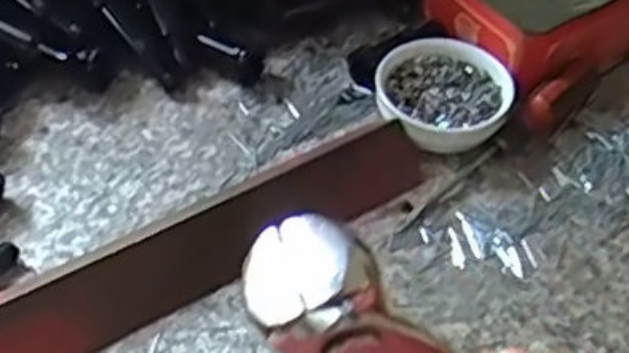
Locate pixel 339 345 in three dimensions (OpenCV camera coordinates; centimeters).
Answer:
(0.5, 3.3, 17.5)

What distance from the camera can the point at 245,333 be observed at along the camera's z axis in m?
0.40

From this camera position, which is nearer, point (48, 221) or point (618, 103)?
point (48, 221)

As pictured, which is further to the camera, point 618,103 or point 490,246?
point 618,103

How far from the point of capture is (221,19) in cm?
53.7

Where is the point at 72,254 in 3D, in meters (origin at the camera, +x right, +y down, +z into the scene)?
(-0.112, 0.036, 0.431)

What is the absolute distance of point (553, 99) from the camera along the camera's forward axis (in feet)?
1.56

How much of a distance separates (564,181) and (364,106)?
0.383ft

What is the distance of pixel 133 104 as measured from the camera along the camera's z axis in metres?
0.50

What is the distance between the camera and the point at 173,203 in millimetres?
455

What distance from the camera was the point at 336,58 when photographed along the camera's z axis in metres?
0.53

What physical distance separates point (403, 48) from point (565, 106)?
0.312ft

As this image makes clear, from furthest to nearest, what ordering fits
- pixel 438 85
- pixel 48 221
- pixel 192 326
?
pixel 438 85 > pixel 48 221 > pixel 192 326

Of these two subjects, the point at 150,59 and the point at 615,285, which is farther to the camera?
the point at 150,59

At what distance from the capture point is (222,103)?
50.4 cm

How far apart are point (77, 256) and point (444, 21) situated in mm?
253

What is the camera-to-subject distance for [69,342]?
1.291 ft

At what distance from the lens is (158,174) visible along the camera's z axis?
1.529ft

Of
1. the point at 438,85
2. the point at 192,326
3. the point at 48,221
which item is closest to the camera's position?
the point at 192,326

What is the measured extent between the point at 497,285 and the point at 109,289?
0.18 m

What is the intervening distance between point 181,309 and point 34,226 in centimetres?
8.9

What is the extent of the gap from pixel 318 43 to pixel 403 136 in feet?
0.36

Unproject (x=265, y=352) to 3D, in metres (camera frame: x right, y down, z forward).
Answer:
(-0.021, 0.076, 0.395)
